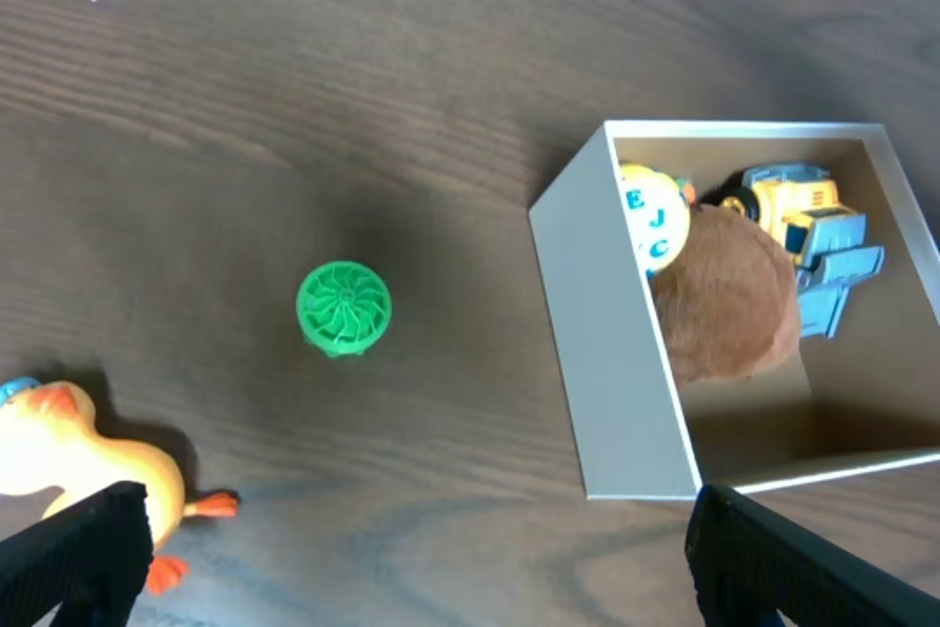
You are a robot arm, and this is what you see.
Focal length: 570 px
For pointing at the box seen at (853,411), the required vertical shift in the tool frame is down.
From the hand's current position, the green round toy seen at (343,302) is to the left.
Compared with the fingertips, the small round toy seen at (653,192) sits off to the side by 0.13 metres to the right.
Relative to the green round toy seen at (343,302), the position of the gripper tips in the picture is lower.
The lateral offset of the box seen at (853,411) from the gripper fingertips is 0.28 metres to the right.
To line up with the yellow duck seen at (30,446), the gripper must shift left.
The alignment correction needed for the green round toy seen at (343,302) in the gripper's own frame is 0.04 metres to the left and 0.06 metres down.
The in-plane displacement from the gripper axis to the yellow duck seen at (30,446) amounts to 0.16 metres to the left and 0.09 metres down.
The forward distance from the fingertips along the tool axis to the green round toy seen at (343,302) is 0.20 metres.
